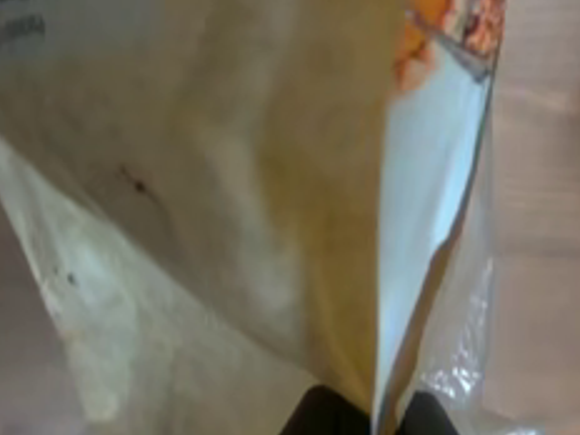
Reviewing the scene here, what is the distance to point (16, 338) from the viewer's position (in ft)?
1.265

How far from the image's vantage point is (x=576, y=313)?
15.73 inches

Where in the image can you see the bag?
(191, 66)

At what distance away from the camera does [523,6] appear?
356 mm

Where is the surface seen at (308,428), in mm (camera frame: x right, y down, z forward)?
(2, 21, 82)

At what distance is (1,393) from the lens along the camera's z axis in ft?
1.288

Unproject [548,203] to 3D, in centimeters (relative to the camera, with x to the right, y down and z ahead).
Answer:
(12.5, -0.7, 38.3)

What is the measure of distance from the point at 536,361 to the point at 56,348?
230 millimetres

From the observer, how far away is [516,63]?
14.29 inches

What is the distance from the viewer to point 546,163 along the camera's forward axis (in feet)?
1.238

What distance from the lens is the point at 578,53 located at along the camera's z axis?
363 millimetres

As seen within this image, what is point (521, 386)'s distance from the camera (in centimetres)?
40.9
